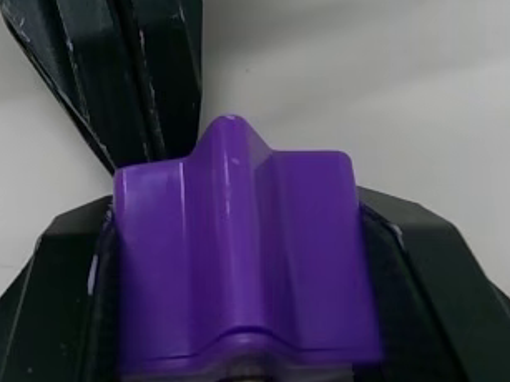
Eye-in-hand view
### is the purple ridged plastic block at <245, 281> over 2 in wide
Nope.

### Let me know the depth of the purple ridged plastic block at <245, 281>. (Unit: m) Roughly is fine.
About 0.07 m.

